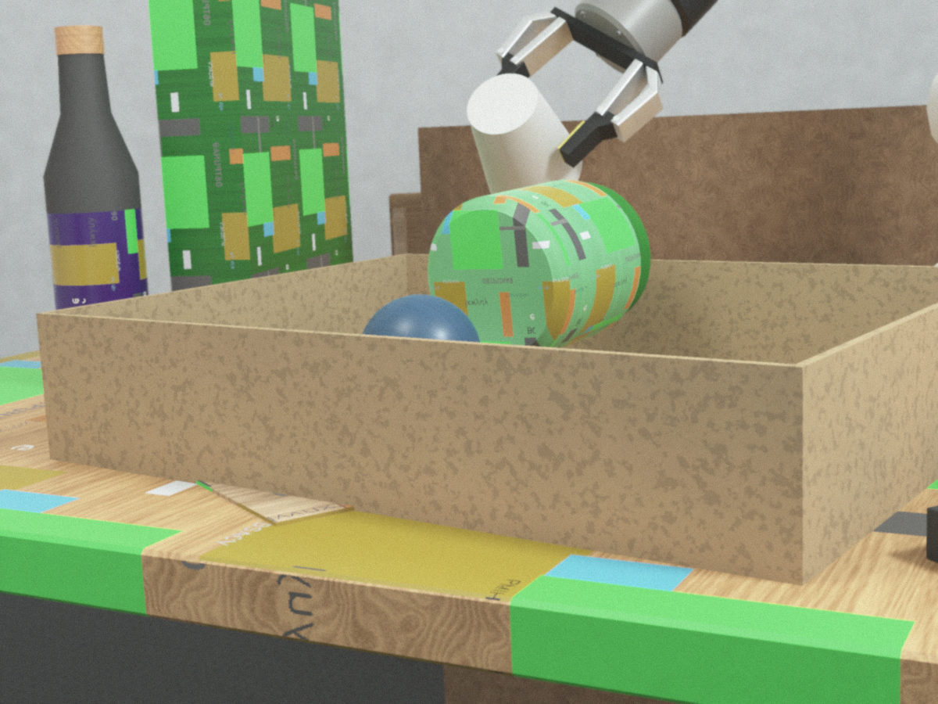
camera to the point at (x=310, y=33) distance pls
Tell me briefly.
The depth is 987 millimeters.
distance the jar at (x=542, y=263) and the bottle at (x=91, y=184)
Tell me briefly.
Around 334 millimeters.
How far off is the bottle at (x=91, y=184) from whoever took this picture? Tell me briefly.
It's about 841 millimeters away.
Does the gap between the lens and the point at (x=490, y=506) exceed 300 millimeters?
Yes
